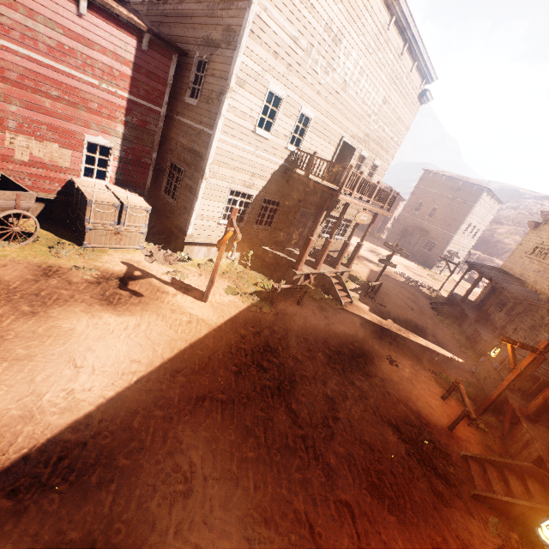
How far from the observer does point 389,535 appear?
16.5ft

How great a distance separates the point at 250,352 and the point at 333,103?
11.6 m

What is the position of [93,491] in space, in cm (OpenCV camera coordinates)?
(-263, 314, 398)

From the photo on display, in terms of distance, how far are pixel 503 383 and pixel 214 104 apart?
13.6 metres

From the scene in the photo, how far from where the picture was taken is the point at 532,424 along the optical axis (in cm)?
853

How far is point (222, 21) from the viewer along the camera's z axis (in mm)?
9109

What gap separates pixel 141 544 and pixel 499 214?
260 ft

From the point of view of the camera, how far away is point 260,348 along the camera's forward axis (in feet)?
27.3

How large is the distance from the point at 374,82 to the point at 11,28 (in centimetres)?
1388

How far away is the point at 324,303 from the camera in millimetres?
13195

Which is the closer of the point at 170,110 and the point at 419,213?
the point at 170,110

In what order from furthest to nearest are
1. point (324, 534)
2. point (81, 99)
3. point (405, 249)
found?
point (405, 249), point (81, 99), point (324, 534)

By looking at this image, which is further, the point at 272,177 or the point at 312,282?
the point at 312,282

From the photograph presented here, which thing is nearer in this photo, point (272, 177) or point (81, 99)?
point (81, 99)

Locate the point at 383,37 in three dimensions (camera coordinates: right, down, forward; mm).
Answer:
(4968, -10774, 12469)

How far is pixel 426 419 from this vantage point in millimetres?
8375

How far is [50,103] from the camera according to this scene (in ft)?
28.0

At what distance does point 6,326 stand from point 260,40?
34.8ft

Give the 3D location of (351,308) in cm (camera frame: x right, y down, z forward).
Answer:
(390, 172, 1396)

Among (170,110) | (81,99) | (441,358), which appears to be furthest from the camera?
(441,358)

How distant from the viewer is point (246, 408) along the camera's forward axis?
6.23 meters

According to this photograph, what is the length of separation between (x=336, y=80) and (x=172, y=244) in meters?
10.1

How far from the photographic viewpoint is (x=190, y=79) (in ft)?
34.1
